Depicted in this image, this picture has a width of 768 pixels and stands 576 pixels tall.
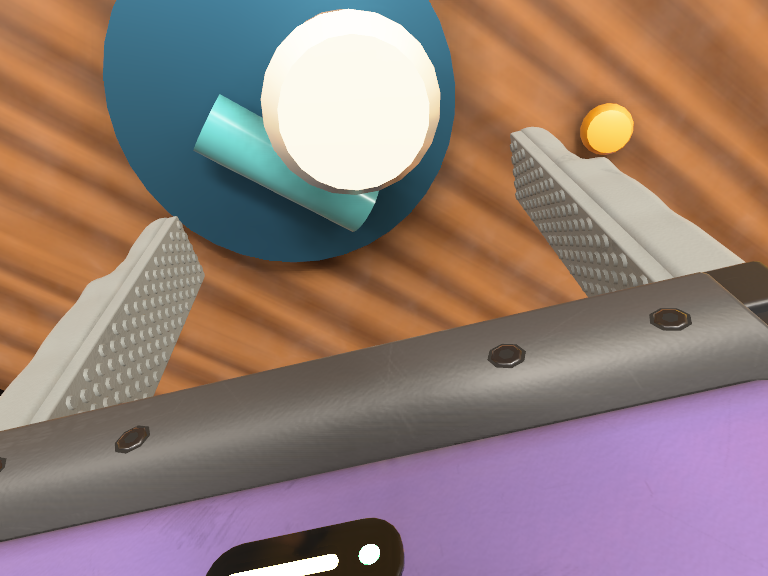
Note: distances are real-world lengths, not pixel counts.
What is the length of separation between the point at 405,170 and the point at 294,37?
0.09 meters

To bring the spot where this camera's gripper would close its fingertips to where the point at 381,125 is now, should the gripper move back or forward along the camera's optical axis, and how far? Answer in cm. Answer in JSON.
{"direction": "forward", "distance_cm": 10.7}

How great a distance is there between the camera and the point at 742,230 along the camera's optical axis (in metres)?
0.53

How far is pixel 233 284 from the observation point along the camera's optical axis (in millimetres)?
528

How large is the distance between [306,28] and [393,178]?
8.8 centimetres

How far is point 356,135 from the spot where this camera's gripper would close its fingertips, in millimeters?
121

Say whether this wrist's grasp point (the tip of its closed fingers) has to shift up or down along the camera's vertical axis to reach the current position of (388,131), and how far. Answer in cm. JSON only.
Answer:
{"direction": "up", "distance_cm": 5.7}

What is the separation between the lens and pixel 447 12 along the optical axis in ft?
1.37

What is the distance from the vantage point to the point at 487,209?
0.50m

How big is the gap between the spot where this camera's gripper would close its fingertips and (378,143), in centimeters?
12.3

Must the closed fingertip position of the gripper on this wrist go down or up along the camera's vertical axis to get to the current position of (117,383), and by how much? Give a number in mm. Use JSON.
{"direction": "down", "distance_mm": 49}

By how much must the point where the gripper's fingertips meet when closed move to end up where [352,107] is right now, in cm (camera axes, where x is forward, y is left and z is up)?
(10.1, 0.5, 6.7)

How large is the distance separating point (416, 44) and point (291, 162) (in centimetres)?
9.1

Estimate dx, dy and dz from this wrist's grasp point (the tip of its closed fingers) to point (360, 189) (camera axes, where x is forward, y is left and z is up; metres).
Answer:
(0.123, 0.002, 0.028)

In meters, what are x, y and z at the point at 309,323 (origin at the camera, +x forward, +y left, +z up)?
(0.557, 0.076, -0.036)

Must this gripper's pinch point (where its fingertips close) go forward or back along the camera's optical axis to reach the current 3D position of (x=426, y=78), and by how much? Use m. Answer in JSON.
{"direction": "forward", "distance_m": 0.103}

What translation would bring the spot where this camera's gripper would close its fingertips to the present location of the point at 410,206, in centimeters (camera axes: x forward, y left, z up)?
(27.6, -3.4, 4.2)

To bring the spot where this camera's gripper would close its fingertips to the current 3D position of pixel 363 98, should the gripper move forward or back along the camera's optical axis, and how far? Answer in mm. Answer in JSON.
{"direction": "forward", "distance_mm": 99}

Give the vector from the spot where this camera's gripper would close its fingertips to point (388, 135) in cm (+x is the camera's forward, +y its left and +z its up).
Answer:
(11.0, -1.4, 5.5)

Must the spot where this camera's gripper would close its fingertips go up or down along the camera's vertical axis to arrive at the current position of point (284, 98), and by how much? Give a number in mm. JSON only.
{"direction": "up", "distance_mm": 70}
